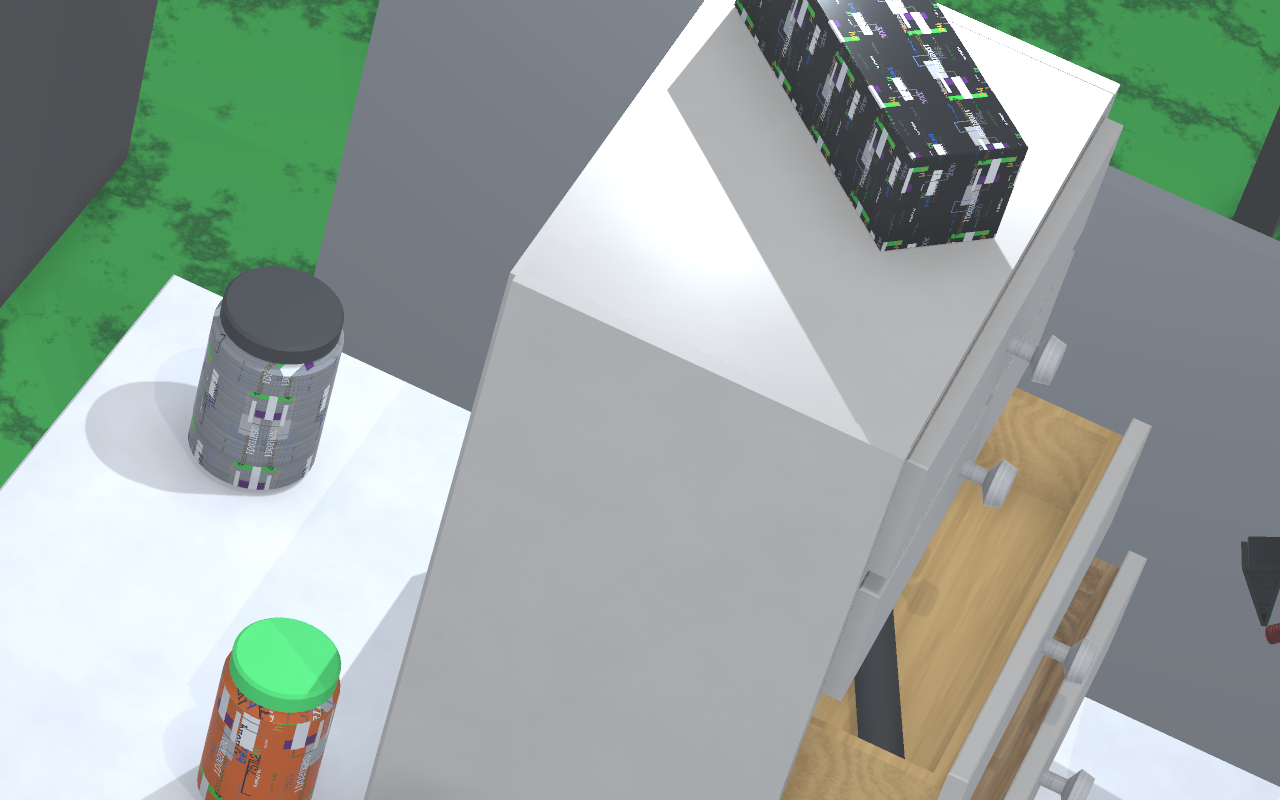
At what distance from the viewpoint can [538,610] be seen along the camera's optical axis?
2.498 meters

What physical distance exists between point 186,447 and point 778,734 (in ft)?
1.933

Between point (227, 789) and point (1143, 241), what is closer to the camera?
point (227, 789)

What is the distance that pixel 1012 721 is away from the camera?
276.1cm

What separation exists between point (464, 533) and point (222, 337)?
1.346 feet

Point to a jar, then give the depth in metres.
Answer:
(271,714), 2.644 metres

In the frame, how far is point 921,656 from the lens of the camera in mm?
2646

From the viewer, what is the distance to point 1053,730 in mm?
2649

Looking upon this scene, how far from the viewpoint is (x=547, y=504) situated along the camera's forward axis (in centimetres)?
244.9

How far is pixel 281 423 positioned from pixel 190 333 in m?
0.161

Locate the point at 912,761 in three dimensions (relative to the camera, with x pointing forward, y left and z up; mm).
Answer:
(2586, -151, -201)

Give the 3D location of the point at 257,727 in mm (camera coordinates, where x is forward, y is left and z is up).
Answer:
(2649, 218, -186)

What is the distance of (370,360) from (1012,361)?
1.015 meters

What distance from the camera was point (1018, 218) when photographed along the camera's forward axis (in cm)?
249.1

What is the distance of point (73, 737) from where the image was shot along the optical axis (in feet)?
8.972

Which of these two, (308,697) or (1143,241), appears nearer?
(308,697)

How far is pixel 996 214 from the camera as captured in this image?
246.0cm

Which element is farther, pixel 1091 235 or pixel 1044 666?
pixel 1091 235
